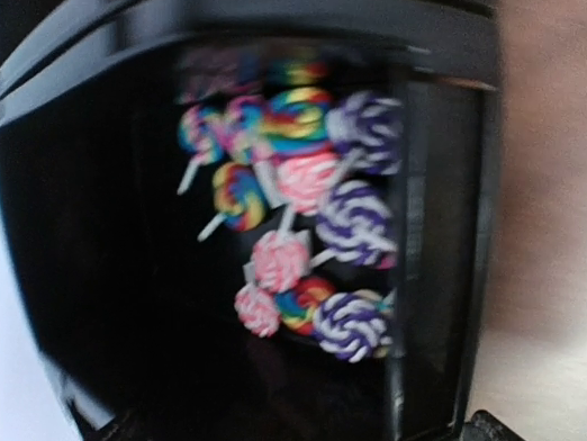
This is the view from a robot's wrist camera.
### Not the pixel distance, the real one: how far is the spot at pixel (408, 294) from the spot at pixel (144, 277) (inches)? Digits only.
7

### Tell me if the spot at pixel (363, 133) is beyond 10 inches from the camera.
no

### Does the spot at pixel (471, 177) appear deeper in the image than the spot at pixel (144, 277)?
no

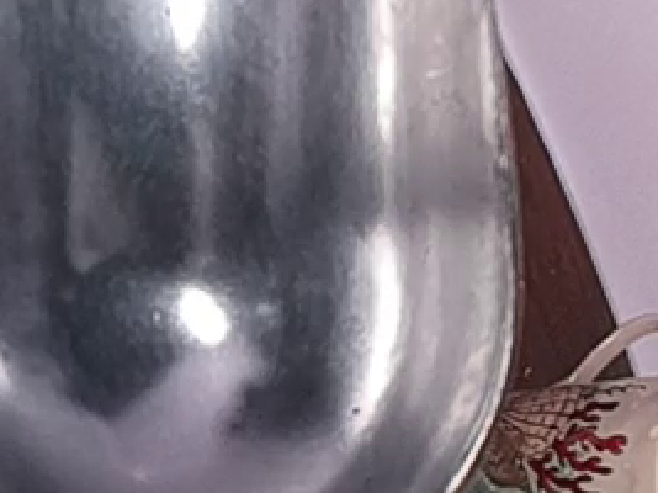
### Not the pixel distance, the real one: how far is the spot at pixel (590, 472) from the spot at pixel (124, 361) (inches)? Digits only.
15

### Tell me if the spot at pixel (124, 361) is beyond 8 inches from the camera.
no

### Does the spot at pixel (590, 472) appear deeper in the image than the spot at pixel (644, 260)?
no

